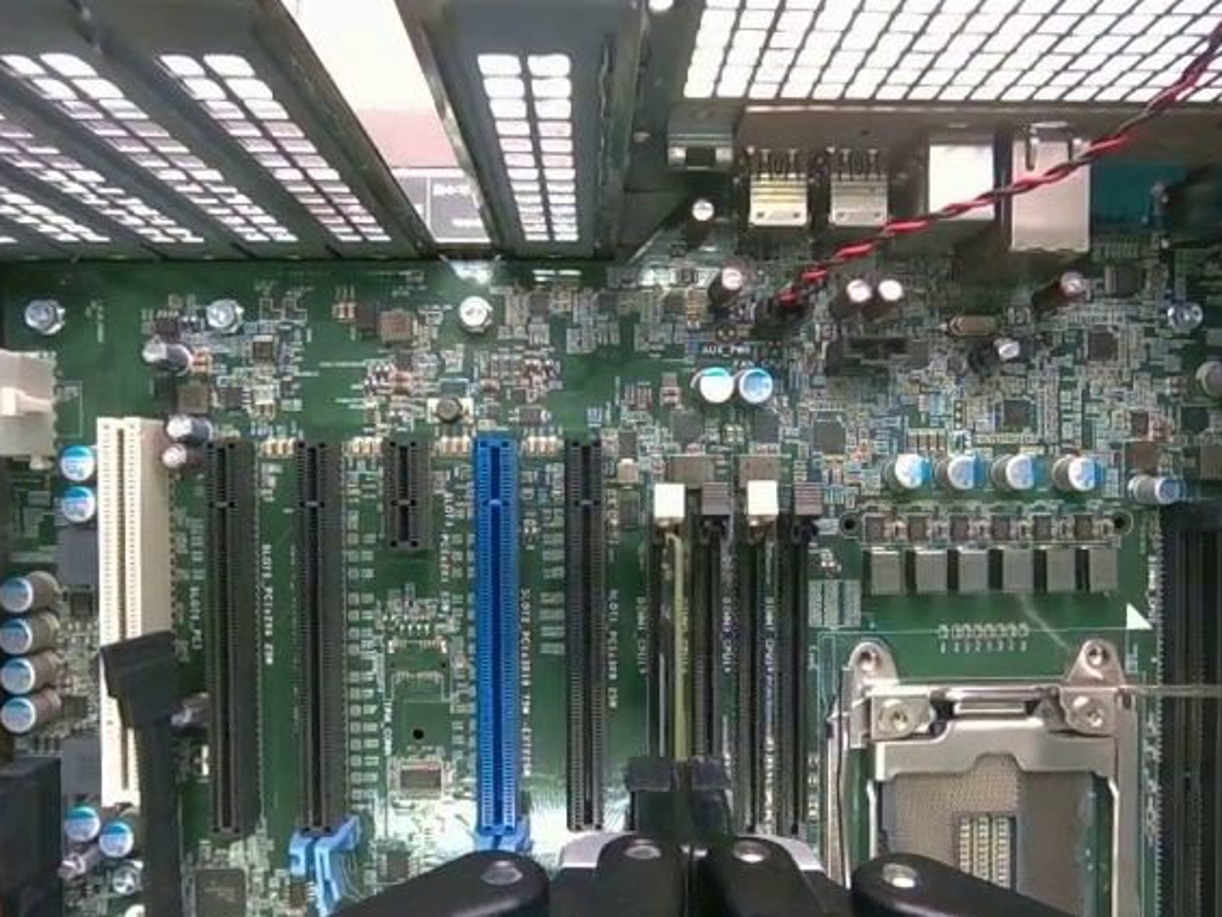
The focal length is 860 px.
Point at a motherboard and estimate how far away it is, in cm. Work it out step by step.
Position in the image: (481, 535)
Edge pixels: (15, 631), (1156, 592)
Span in pixels = √((1156 − 15)² + (631 − 592)²) = 1142 px
True span ≈ 26.7 cm
Distance = focal length × true span ÷ span in pixels = 860 × 26.7 ÷ 1142 = 20.1 cm
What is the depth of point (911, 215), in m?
0.185
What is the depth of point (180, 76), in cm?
10.9
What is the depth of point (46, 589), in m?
0.195
